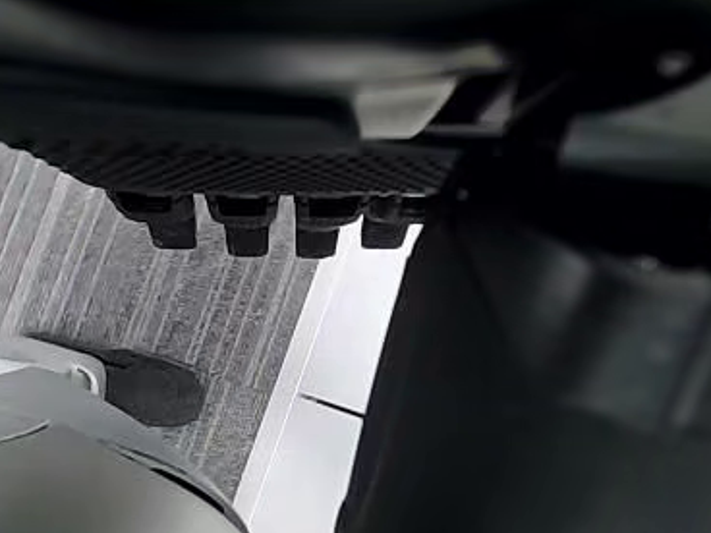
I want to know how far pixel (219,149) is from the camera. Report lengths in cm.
Roughly 7.4 cm
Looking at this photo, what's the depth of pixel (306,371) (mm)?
Roughly 529 mm
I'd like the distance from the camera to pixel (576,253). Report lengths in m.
Roughly 0.048 m
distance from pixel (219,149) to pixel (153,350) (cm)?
Roughly 54.3 cm
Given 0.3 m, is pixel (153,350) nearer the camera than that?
No
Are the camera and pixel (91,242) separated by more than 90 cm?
No
